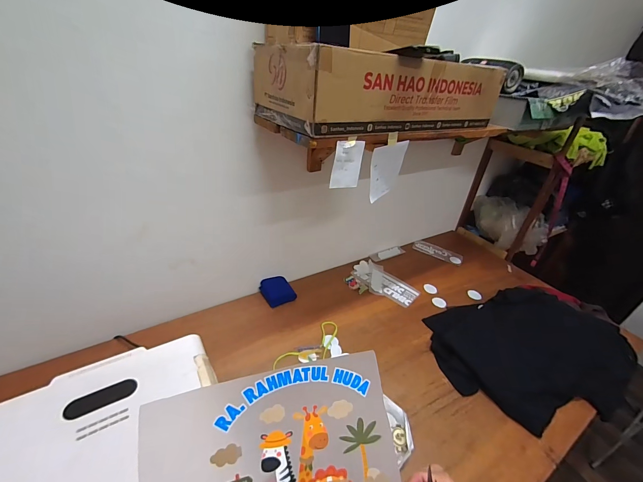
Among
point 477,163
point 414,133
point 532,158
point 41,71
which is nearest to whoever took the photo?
point 41,71

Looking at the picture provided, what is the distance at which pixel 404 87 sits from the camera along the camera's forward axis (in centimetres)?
64.7

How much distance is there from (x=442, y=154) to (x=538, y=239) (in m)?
0.621

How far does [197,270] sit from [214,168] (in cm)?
34.9

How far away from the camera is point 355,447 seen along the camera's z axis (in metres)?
0.270

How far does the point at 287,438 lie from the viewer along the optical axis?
259 mm

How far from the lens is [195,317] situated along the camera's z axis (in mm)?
1029

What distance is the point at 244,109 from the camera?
2.683 ft

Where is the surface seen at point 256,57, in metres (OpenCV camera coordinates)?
(-0.156, -0.438, 0.702)

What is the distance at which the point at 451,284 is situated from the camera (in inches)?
52.35

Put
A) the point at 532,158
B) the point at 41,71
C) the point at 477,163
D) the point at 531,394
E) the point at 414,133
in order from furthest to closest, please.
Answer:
1. the point at 477,163
2. the point at 532,158
3. the point at 531,394
4. the point at 414,133
5. the point at 41,71

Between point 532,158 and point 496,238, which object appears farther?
point 496,238

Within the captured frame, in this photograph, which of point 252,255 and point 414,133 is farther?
point 252,255

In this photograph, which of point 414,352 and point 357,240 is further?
point 357,240

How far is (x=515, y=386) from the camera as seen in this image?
0.865 meters

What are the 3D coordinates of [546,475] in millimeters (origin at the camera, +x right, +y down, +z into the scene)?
(552, 576, 724)

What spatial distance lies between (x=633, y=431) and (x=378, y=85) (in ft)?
7.239

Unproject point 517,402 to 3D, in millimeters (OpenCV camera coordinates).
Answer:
(560, 462, 843)

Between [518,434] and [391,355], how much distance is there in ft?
1.240

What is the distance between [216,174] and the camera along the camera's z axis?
0.899m

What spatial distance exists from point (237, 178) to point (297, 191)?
219 millimetres

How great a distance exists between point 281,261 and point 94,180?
0.624m

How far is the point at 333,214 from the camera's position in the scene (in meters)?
1.203
